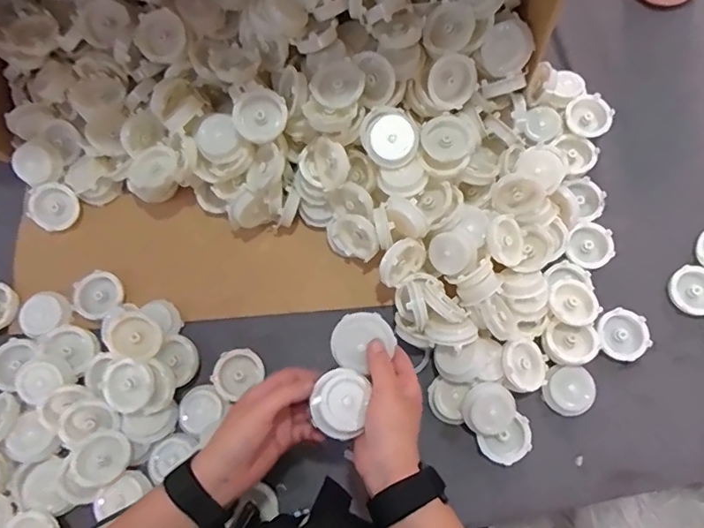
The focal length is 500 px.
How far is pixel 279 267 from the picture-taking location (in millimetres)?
687

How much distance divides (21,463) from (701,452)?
767 mm

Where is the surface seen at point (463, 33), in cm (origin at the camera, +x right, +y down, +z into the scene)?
(12.4, -25.4, 54.8)

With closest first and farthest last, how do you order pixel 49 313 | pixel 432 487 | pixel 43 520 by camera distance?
pixel 432 487
pixel 43 520
pixel 49 313

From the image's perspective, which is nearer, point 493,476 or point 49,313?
point 493,476

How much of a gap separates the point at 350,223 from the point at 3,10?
521 mm

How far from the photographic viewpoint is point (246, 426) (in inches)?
15.95

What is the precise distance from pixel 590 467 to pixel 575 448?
2.6cm

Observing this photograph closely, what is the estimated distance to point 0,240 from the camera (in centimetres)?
69.8

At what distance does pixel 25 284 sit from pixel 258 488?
39.8cm

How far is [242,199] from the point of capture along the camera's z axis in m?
0.592

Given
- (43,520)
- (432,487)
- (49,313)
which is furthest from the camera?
(49,313)

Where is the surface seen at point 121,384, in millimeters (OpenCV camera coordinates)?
(-255, 134, 576)

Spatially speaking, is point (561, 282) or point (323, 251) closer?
point (561, 282)

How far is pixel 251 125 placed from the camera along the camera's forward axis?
56.6cm

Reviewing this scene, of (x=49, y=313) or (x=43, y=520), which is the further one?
(x=49, y=313)

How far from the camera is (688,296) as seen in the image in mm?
581

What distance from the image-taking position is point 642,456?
550 millimetres

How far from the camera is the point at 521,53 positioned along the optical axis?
528 millimetres

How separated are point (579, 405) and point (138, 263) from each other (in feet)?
1.903

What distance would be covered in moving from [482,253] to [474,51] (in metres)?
0.233

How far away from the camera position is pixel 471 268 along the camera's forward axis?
0.554m

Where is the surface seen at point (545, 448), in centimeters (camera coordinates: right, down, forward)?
(21.8, 20.7, 55.2)
